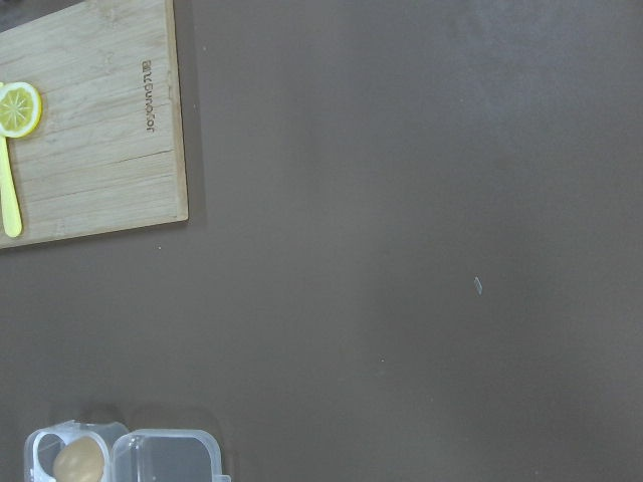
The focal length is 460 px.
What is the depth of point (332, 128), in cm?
39.5
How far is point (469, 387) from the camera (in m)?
0.350
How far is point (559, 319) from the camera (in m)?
0.332
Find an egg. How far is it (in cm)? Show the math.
Location: (78, 462)
Edge pixels: (55, 459), (103, 459)
Size in the image = 103 - 55 = 48 px
True size ≈ 4.0 cm
Depth = focal length × true size / size in the image = 460 × 4.0 / 48 = 38.3 cm
